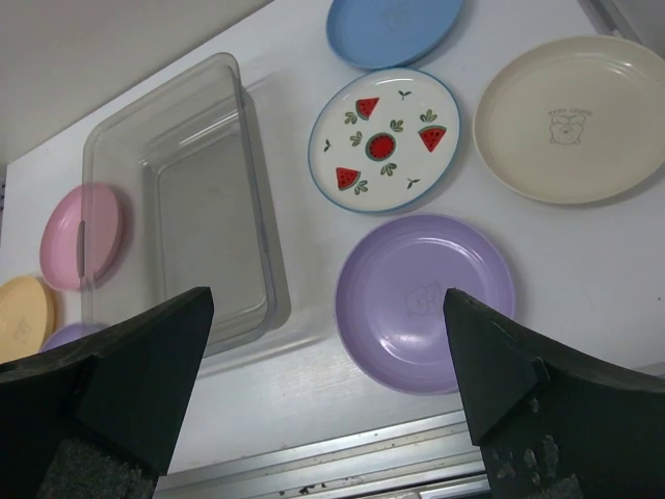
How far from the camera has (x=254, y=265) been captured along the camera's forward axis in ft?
1.873

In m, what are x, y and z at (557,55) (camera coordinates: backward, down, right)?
(-0.466, -0.220, 0.249)

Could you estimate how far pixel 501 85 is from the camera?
1.576 ft

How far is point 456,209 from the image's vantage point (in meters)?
0.480

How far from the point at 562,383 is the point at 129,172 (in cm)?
75.8

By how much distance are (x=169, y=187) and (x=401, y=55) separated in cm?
42.0

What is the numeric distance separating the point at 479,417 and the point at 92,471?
9.3 centimetres

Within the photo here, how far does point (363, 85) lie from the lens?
573 mm

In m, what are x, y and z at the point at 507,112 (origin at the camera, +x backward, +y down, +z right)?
(-0.479, -0.158, 0.196)

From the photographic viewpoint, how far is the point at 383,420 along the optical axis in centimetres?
45.3

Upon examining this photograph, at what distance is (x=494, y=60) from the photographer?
50.7 cm

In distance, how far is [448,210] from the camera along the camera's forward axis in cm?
48.4

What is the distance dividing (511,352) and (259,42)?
2.355ft

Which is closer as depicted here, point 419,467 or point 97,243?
point 419,467

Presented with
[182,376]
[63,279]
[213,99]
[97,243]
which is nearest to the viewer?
[182,376]

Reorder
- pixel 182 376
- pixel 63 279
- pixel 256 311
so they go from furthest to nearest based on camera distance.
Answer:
pixel 63 279
pixel 256 311
pixel 182 376

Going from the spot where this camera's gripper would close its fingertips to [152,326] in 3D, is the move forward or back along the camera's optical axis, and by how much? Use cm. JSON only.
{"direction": "back", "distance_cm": 4.5}

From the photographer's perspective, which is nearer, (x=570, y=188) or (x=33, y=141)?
(x=570, y=188)

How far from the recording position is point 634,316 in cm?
38.7

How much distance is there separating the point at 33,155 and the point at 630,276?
1083 millimetres

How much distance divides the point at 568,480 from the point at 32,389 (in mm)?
92

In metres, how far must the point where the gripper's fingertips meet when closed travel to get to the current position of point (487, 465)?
0.073

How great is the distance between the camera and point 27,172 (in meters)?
0.862

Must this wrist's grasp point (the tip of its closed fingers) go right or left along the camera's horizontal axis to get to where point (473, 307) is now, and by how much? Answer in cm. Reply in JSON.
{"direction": "right", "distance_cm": 4.5}

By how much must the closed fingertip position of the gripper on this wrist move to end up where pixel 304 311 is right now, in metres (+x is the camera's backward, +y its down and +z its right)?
(-0.374, 0.064, -0.041)

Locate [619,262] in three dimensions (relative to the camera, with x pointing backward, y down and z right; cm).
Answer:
(-40.2, 1.6, 27.7)

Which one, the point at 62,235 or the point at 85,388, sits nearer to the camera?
the point at 85,388
